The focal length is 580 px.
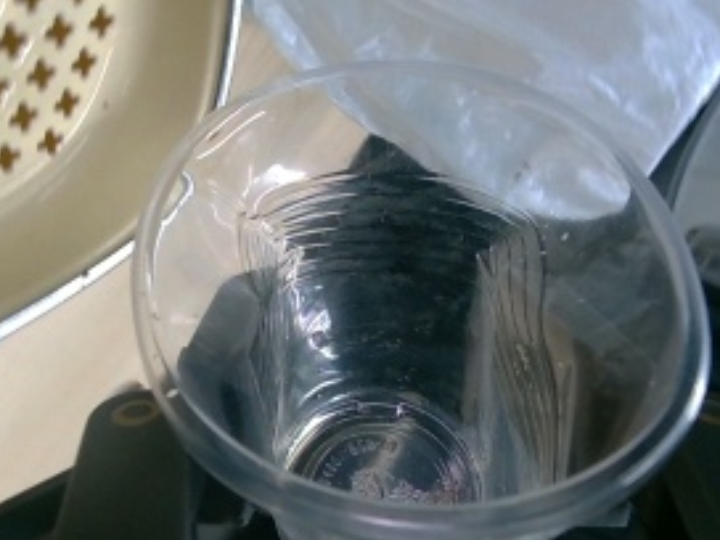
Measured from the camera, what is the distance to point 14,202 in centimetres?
14.3

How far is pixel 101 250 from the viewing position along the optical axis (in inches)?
5.74

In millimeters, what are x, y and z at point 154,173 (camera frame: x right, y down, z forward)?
(-56, -26, 156)

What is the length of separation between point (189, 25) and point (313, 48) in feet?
0.378

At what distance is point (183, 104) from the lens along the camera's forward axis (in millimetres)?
158

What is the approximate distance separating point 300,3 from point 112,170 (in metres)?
0.135

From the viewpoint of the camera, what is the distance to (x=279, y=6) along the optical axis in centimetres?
25.2

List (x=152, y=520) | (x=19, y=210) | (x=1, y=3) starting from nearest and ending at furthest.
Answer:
(x=152, y=520)
(x=1, y=3)
(x=19, y=210)

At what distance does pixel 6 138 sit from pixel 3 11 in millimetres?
30

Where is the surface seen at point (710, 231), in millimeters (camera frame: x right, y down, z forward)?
(181, -20, 304)

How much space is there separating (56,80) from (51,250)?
43mm

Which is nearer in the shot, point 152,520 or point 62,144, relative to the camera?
point 152,520

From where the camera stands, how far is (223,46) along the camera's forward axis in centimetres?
15.4

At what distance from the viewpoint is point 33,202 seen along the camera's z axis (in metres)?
0.145

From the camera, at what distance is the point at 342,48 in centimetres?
25.1

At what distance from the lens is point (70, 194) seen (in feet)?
0.484

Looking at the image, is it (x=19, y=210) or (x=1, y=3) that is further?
(x=19, y=210)
